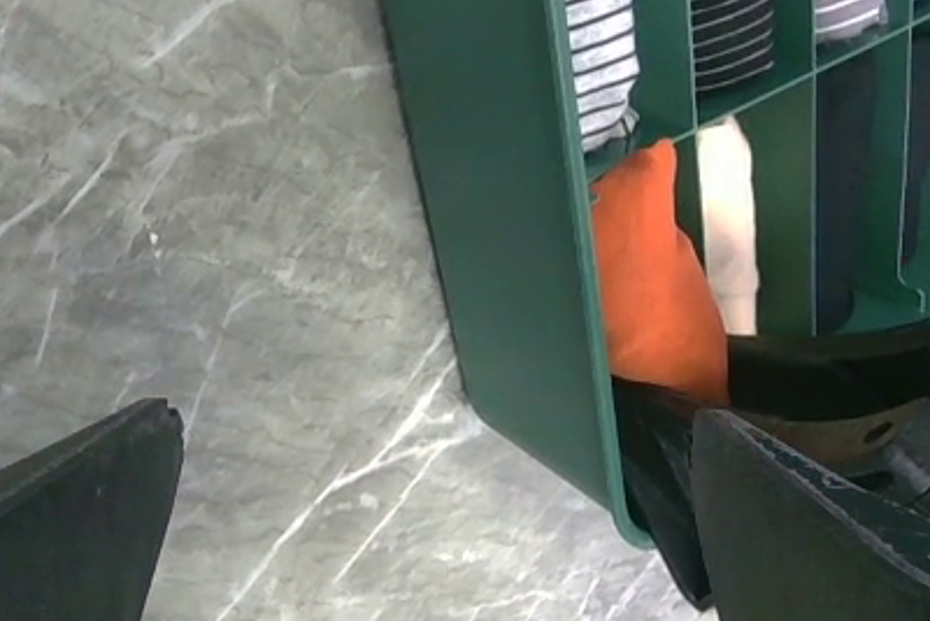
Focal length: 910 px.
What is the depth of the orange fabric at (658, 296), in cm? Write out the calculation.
Real size ≈ 7.0 cm
Edges: (635, 154), (674, 390)
Size in the image = √((674 - 635)² + (390 - 154)²) = 239 px
Distance from the camera = focal length × real size / size in the image = 910 × 7.0 / 239 = 26.7 cm
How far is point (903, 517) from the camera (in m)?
0.099
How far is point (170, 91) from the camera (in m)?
0.233
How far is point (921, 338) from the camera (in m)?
0.231
